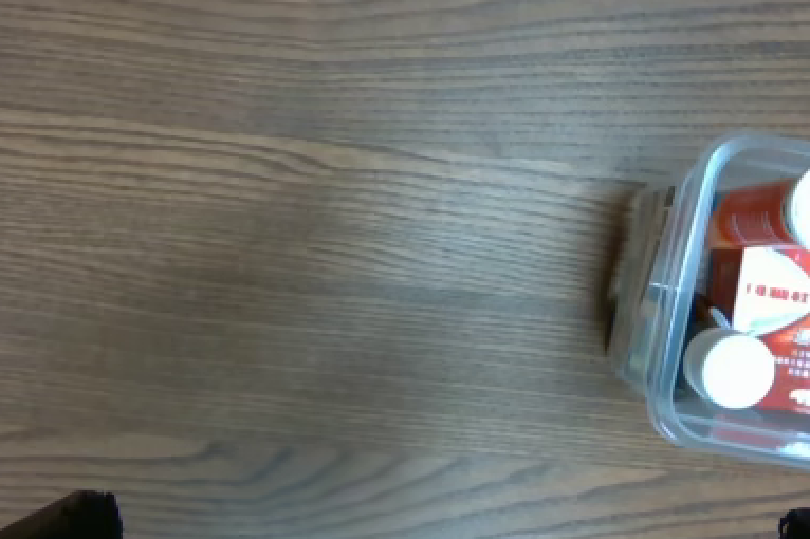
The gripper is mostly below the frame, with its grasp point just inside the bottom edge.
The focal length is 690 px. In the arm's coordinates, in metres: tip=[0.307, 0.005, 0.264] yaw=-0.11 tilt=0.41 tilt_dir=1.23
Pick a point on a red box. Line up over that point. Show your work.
Red box: pixel (787, 290)
Where the gripper would land: (391, 324)
Offset right in the image ~ 0.198 m
Offset up in the image ~ 0.022 m
Image right, in the arm's axes = (cos(yaw), sin(yaw)) = (cos(-0.11), sin(-0.11)) = (0.994, -0.110)
Image up, in the arm's axes = (-sin(yaw), cos(yaw)) = (0.110, 0.994)
Move = offset right * image right + offset up * image up = 0.198 * (0.994, -0.110) + 0.022 * (0.110, 0.994) = (0.199, 0.000) m
Target = tip + move = (0.307, 0.005) + (0.199, 0.000) = (0.506, 0.005) m
Distance to move = sqrt(0.199**2 + 0.000**2) = 0.199 m
Already lined up (within 0.02 m)? 0.199 >= 0.02, so no
